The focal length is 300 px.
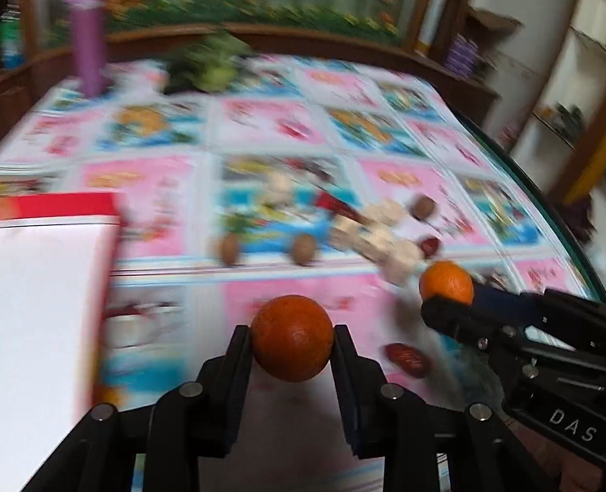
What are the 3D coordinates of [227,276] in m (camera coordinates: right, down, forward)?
(-0.049, 0.019, 0.188)

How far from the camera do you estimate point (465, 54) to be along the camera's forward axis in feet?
3.661

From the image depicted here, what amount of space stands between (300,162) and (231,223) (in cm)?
10.9

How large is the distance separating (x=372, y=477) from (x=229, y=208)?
8.21 inches

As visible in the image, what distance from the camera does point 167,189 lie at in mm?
232

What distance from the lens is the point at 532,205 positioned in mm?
368

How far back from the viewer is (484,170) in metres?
0.391

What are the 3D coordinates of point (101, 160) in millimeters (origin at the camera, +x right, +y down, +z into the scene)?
(-202, -90, 246)

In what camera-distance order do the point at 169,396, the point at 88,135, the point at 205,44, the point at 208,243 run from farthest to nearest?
the point at 205,44 → the point at 88,135 → the point at 208,243 → the point at 169,396

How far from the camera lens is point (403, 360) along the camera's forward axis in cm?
16.5

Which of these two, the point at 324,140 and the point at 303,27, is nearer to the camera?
the point at 324,140

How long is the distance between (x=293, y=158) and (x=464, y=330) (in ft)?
0.756

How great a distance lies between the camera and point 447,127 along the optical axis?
47.9 centimetres

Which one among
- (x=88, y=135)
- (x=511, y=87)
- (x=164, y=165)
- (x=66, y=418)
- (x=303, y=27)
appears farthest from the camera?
(x=511, y=87)

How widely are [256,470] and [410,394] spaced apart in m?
0.094

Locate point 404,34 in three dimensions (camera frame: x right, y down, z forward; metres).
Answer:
(0.511, -1.046, 1.148)

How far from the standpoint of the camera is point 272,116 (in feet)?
1.152

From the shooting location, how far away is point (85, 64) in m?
0.305

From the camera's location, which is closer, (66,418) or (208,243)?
(66,418)

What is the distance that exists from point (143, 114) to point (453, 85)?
1452 mm

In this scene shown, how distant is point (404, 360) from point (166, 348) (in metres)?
0.140

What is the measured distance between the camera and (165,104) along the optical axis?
341mm
